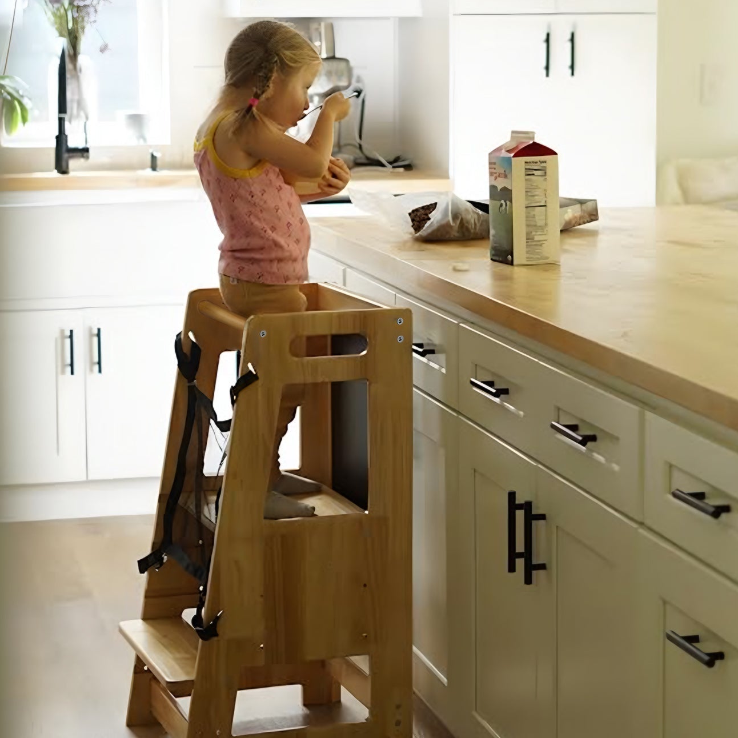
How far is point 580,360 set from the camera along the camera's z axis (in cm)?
175

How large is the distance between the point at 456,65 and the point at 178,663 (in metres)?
2.50

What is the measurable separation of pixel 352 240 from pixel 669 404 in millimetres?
1341

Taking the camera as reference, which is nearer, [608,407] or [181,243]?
[608,407]

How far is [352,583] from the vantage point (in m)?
2.29

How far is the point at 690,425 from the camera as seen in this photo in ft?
4.91

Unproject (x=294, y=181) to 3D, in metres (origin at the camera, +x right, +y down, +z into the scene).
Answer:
(-0.13, -0.33, 2.44)

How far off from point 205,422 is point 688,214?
4.05 ft

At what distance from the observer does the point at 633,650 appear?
5.56ft

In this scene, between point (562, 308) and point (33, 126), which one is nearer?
point (562, 308)

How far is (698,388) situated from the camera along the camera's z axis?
143 centimetres

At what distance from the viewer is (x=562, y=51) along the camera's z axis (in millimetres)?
4448

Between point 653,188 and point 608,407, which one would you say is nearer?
point 608,407

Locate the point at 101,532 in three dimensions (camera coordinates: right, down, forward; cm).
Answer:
(-78, 48, 406)

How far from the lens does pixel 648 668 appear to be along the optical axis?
65.1 inches

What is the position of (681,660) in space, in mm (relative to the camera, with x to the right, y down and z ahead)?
(350, 326, 1561)

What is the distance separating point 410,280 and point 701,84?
3.07m

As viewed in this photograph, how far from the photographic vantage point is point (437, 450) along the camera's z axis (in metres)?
2.41

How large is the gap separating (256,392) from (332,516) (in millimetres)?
273

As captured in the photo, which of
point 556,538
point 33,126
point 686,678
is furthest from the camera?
point 33,126

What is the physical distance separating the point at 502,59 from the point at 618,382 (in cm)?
288

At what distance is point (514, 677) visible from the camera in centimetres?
213

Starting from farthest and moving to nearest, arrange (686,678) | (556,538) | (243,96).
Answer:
(243,96) → (556,538) → (686,678)
